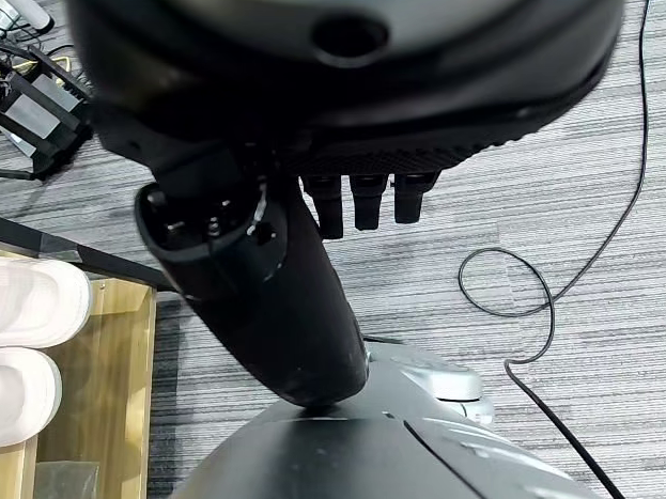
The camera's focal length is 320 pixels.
Input: Distance of the spot at (243, 436) from the lens? Give it in millimetres. Answer in a sentence.
Output: Relative to the camera, the spot at (243, 436) sits at a depth of 105 mm.
Input: i need the depth for the spot at (4, 483)
Give it in millimetres. Answer in a sentence.
Output: The camera depth at the spot at (4, 483) is 294 mm.
Input: Depth to the spot at (254, 282), please. Give it in millimetres. Answer in a sentence.
Output: The range from the camera to the spot at (254, 282) is 65 mm.
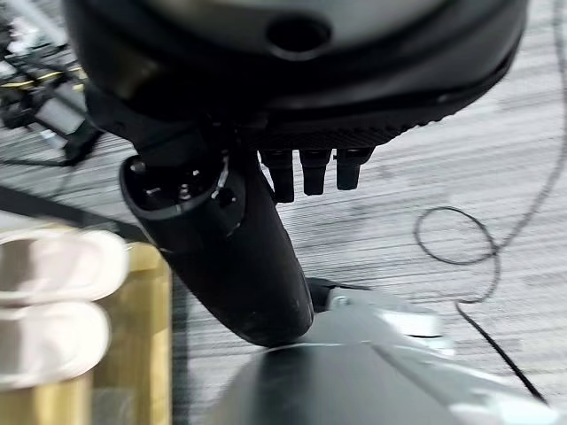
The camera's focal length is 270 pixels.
Input: Distance of the spot at (338, 201) from the lens? Give it in millimetres. Answer in a sentence.
Output: Relative to the camera, the spot at (338, 201) sits at a depth of 577 mm.
Input: i need the depth for the spot at (157, 160)
Give it in millimetres. Answer in a sentence.
Output: The camera depth at the spot at (157, 160) is 64 mm.
Input: Depth to the spot at (50, 311), please. Give it in millimetres. Answer in a sentence.
Output: The range from the camera to the spot at (50, 311) is 331 mm.
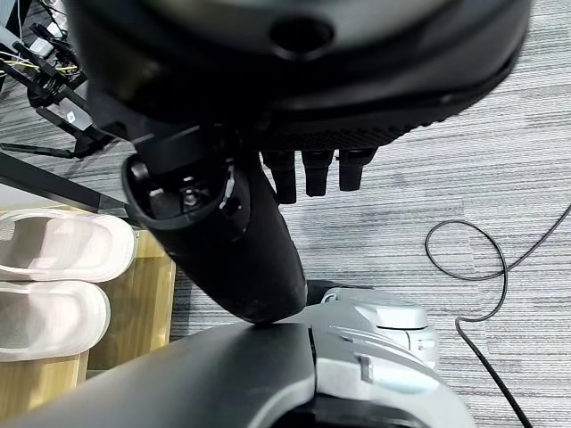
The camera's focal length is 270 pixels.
Input: Distance of the spot at (398, 133) from the lens? Give it in millimetres. Answer in a sentence.
Output: Relative to the camera, the spot at (398, 133) sits at a depth of 65 mm.
Input: i need the depth for the spot at (178, 245)
Give it in millimetres. Answer in a sentence.
Output: The camera depth at the spot at (178, 245) is 66 mm.
Input: Depth to the spot at (500, 113), please. Give it in millimetres. Answer in a sentence.
Output: The range from the camera to the spot at (500, 113) is 543 mm.
